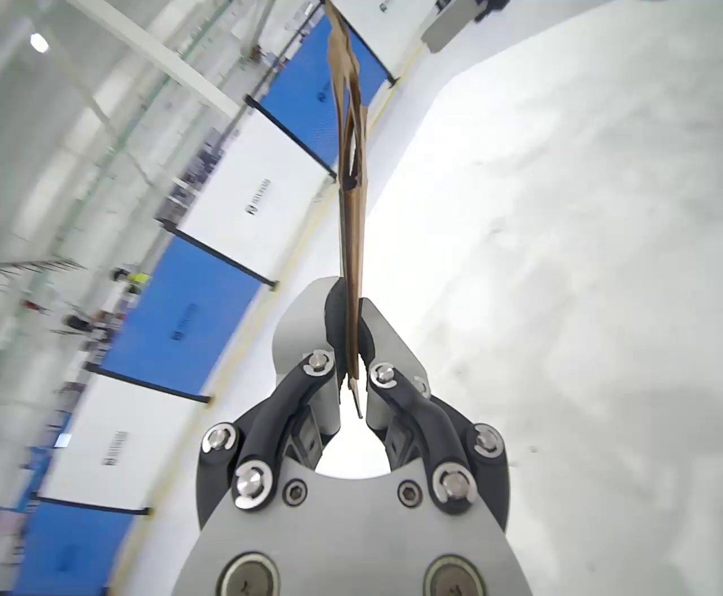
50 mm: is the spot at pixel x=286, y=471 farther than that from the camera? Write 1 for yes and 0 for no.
1
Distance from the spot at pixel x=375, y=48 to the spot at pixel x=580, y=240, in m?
3.893 m.
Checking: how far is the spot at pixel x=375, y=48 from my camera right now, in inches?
114.5 in.
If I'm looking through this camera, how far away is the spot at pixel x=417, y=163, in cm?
53.0 cm.
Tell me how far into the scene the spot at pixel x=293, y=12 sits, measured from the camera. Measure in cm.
570.7 cm.
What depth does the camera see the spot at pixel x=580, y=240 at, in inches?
9.7 in.
